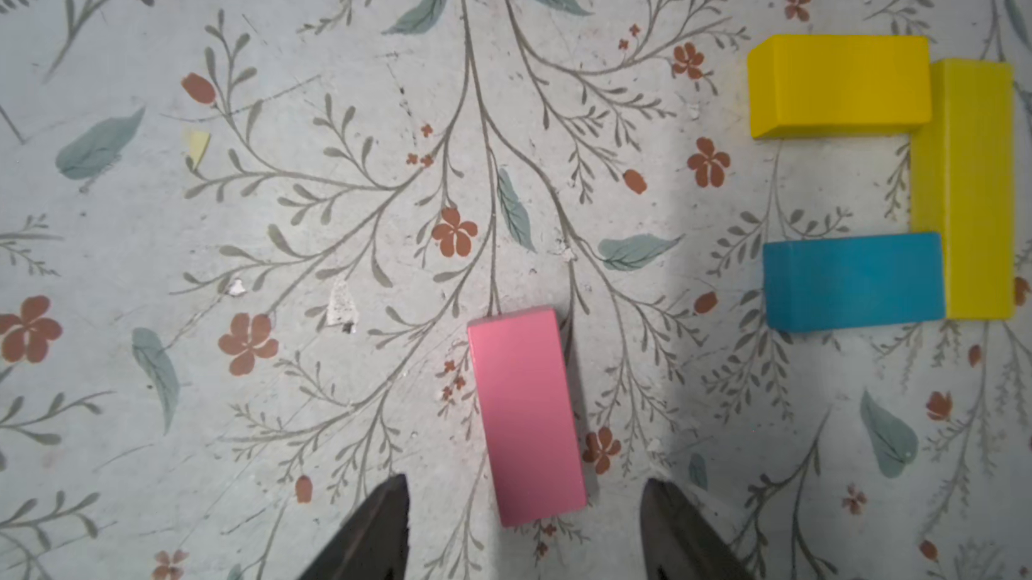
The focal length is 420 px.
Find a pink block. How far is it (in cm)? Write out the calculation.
Pixel: (526, 416)
Edge pixels: (483, 424), (572, 409)
Apparent span = sqrt((572 - 483)^2 + (424 - 409)^2) = 90 px
True span: about 2.8 cm
Depth = focal length * true span / apparent span = 420 * 2.8 / 90 = 13.1 cm
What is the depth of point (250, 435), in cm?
13.7
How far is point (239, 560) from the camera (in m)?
0.137
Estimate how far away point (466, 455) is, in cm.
14.6
